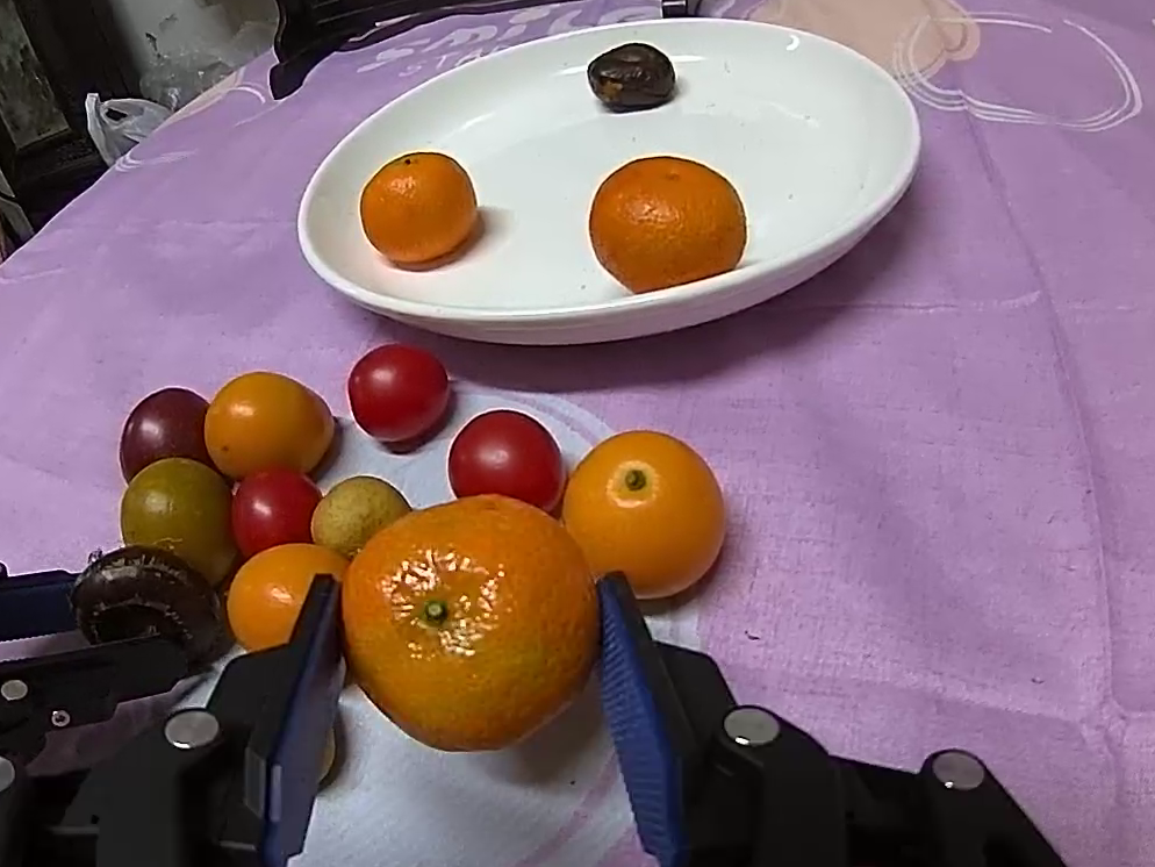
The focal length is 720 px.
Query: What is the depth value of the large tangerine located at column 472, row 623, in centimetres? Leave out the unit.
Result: 10.1
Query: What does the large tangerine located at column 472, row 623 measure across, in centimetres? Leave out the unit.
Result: 3.9
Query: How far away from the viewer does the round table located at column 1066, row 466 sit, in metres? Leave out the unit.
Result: 0.140
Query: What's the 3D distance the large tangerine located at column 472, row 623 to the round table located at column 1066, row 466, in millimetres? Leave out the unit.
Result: 161
